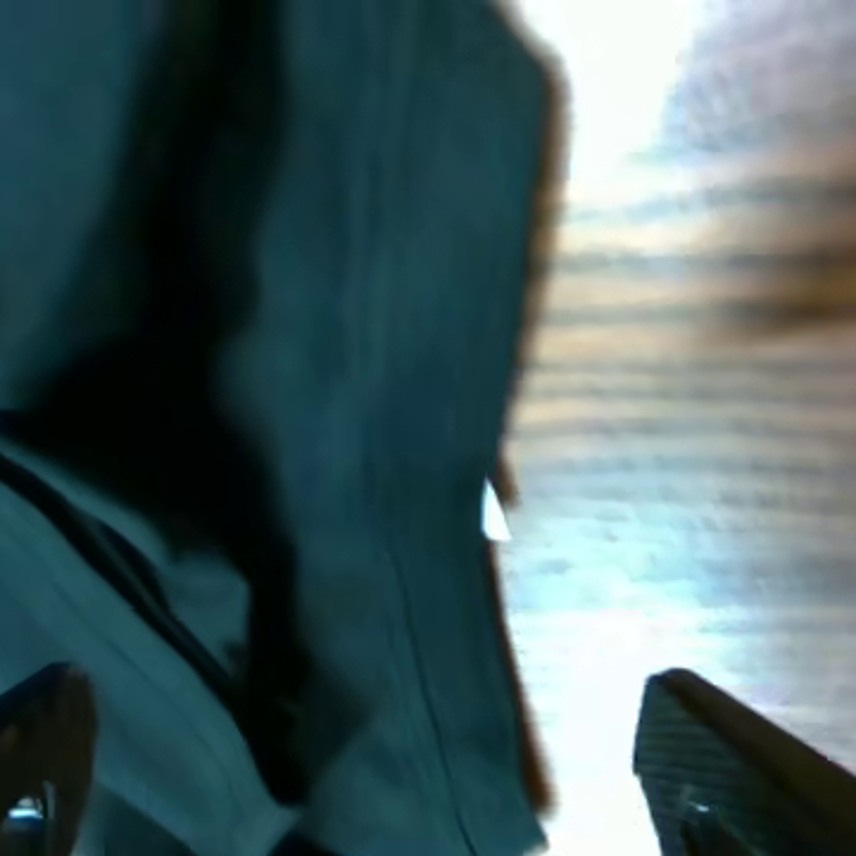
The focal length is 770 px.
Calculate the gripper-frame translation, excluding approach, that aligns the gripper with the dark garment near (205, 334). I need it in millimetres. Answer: 33 mm to the left; 22 mm up.
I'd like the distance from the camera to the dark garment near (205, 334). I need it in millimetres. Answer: Approximately 160 mm.
